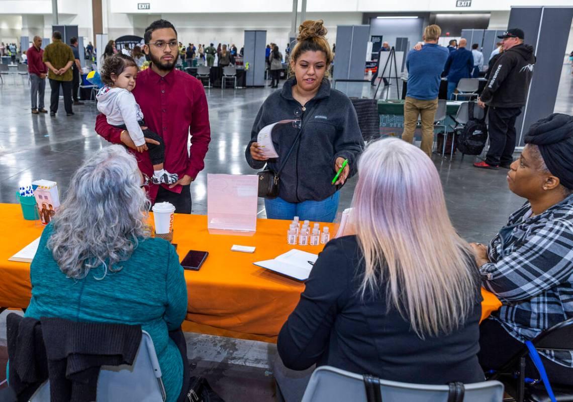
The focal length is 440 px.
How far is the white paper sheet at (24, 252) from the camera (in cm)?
172.4
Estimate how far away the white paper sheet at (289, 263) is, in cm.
170.2
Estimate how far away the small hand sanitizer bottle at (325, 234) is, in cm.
194.4
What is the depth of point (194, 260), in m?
1.729
